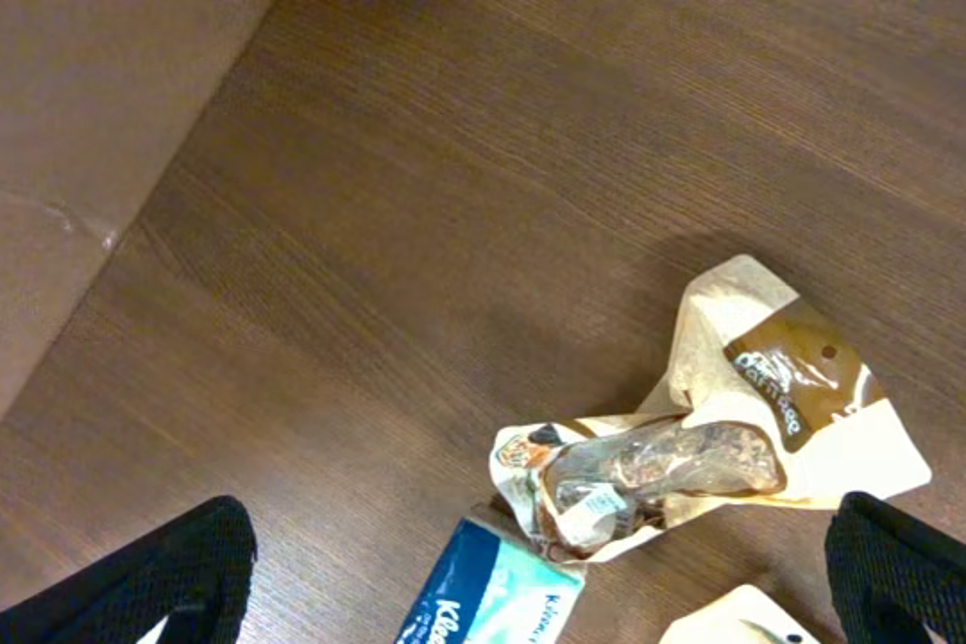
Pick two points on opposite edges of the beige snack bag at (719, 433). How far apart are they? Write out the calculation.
True span ≈ 19.9 cm
Edges: (534, 542), (855, 354)
Span in pixels = √((855 - 534)² + (542 - 354)²) = 372 px
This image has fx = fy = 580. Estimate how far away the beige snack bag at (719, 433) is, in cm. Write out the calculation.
Distance = focal length · true span / span in pixels = 580 · 19.9 / 372 = 31.0 cm
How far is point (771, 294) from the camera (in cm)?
32.6
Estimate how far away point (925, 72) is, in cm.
37.2
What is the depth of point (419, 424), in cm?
37.4
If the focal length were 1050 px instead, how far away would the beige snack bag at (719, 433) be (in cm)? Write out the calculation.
Distance = focal length · true span / span in pixels = 1050 · 19.9 / 372 = 56.2 cm
